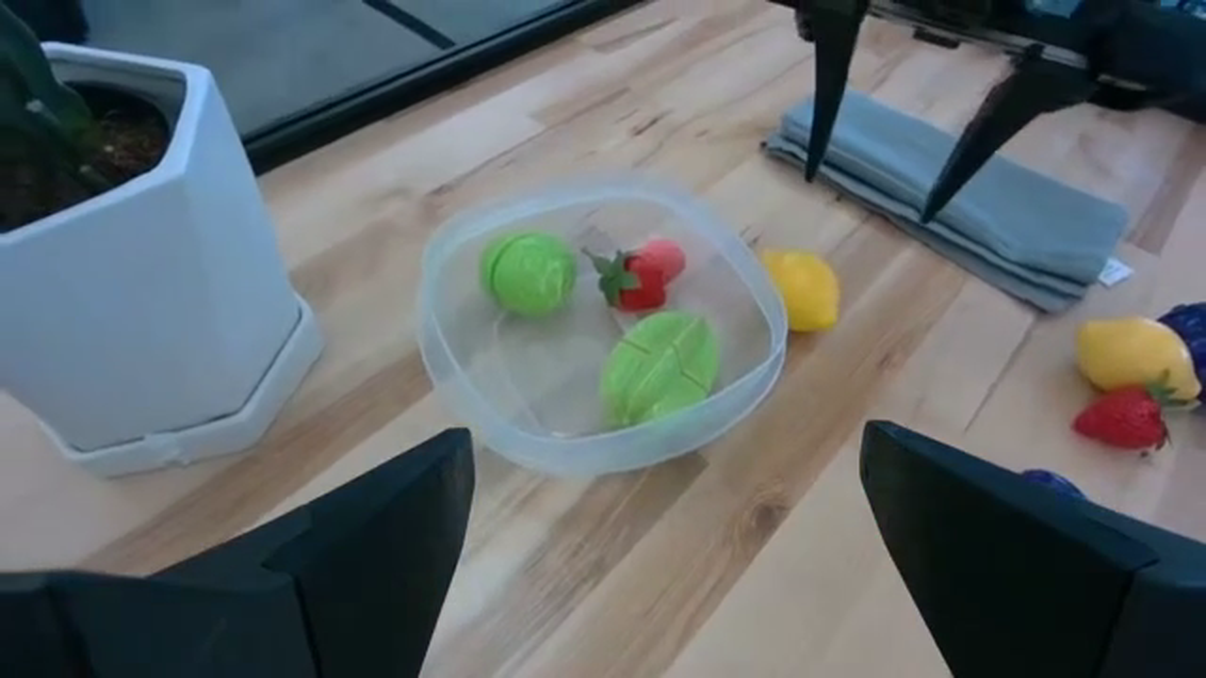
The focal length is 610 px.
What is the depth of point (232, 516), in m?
0.277
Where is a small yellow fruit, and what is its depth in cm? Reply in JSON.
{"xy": [801, 274], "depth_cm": 34.2}
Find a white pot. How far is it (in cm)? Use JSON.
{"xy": [161, 341], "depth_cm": 24.0}
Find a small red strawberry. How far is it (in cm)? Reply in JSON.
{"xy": [1120, 420], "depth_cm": 31.1}
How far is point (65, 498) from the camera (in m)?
0.278
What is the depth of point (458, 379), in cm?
27.9
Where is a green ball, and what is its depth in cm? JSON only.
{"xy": [530, 264], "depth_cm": 32.4}
